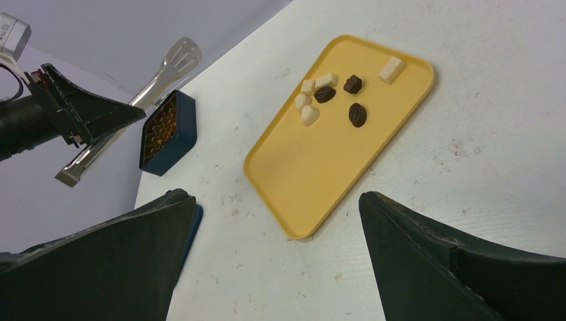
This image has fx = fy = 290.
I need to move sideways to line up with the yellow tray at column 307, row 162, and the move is 5 centimeters right.
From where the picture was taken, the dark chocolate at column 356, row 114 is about 41 centimeters away.
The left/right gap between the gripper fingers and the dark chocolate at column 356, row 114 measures 11 centimeters right.
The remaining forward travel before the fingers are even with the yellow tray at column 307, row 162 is 21 centimeters.
